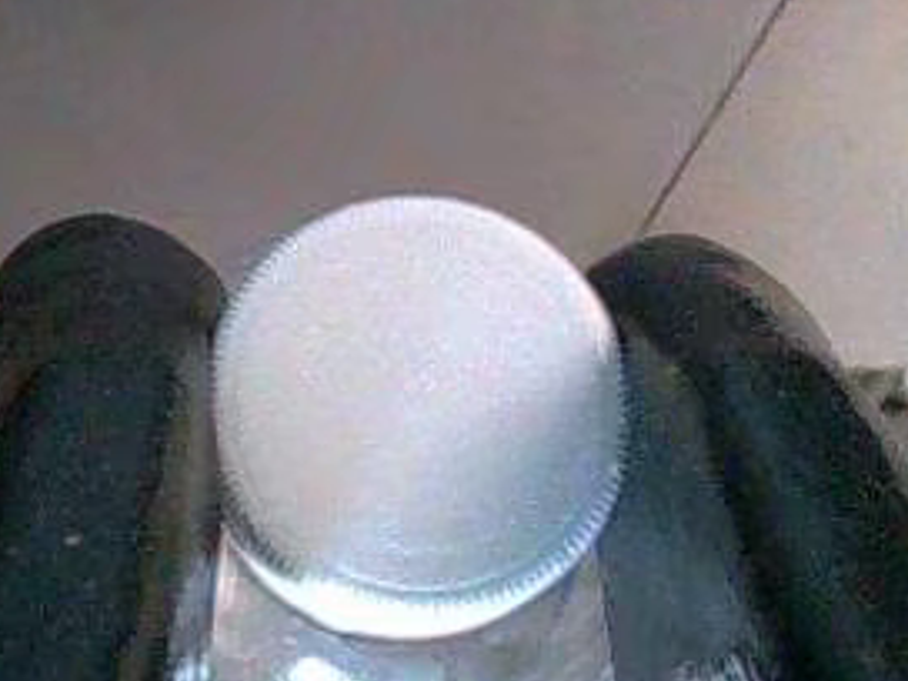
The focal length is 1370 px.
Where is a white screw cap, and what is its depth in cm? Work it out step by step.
Location: (415, 412)
Edge pixels: (418, 198), (418, 639)
Apparent size = 639 − 198 = 441 px
Real size ≈ 2.9 cm
Distance from the camera = focal length × real size / apparent size = 1370 × 2.9 / 441 = 9.0 cm
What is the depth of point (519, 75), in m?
0.670
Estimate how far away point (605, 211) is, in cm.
67.2
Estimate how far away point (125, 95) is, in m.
0.710
